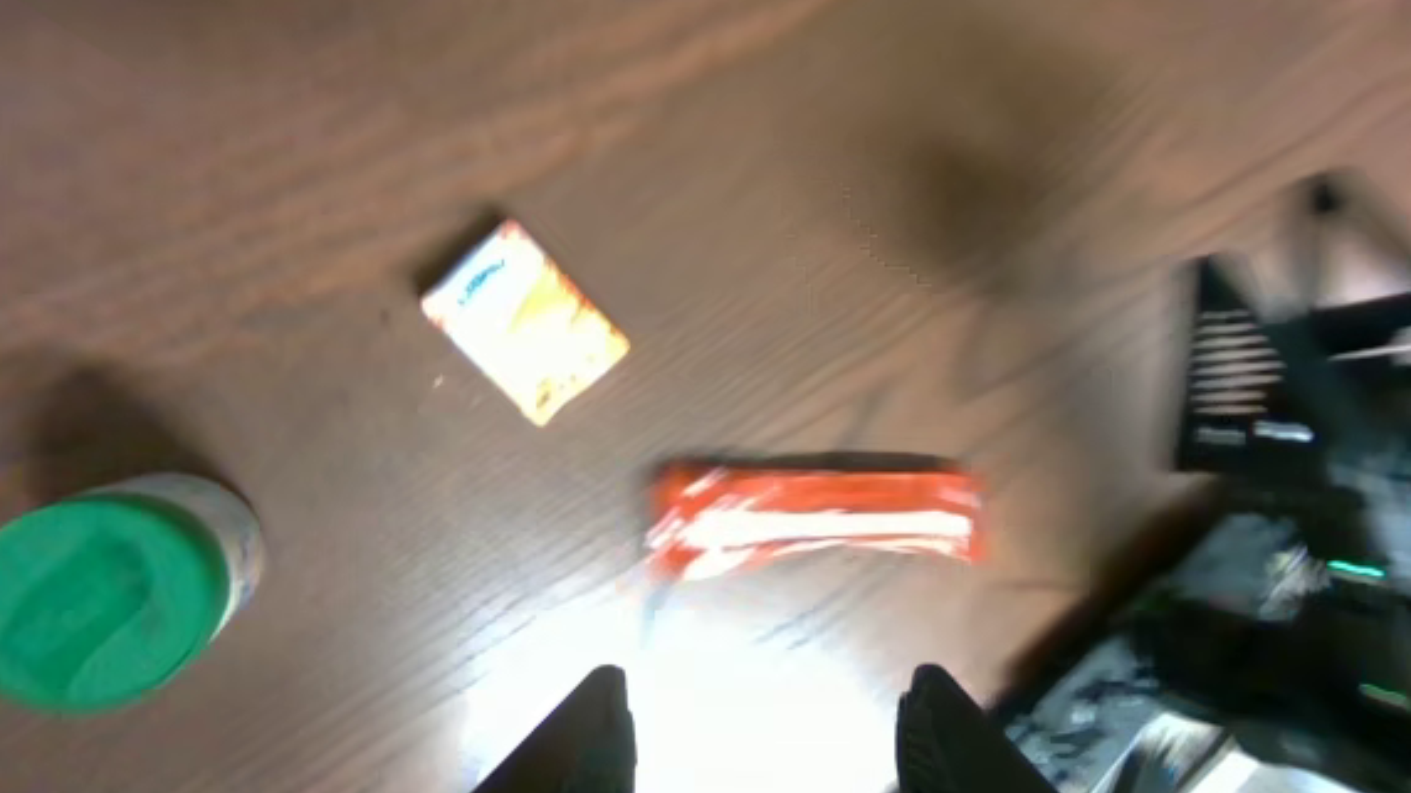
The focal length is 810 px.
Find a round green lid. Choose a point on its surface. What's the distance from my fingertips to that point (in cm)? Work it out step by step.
Where the fingertips would meet: at (772, 707), depth ≈ 9.5 cm
Round green lid: at (107, 581), depth ≈ 25.3 cm
Ahead = object depth - fingertip depth = 25.3 - 9.5 = 15.8 cm
Right of the fingertips ≈ -21.4 cm
Down from the fingertips ≈ 1.7 cm
Distance = sqrt(ahead^2 + right^2 + down^2) = sqrt(15.8^2 + (-21.4)^2 + 1.7^2) = 26.7 cm
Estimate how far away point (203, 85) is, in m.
0.319
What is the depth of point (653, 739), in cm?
40.7
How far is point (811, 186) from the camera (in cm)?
42.1
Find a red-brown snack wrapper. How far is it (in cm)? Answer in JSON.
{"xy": [737, 517], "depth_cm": 41.6}
